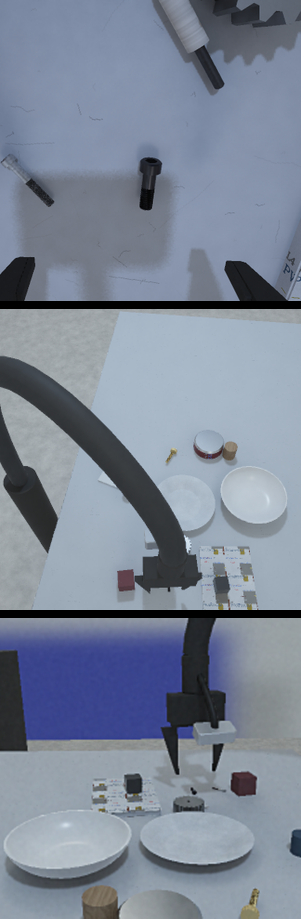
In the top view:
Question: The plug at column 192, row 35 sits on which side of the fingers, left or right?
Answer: right

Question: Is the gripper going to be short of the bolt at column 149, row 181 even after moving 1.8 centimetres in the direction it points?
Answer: yes

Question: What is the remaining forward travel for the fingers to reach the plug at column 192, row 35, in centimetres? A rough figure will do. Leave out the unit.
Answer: 3

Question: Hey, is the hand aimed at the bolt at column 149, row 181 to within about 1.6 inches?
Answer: yes

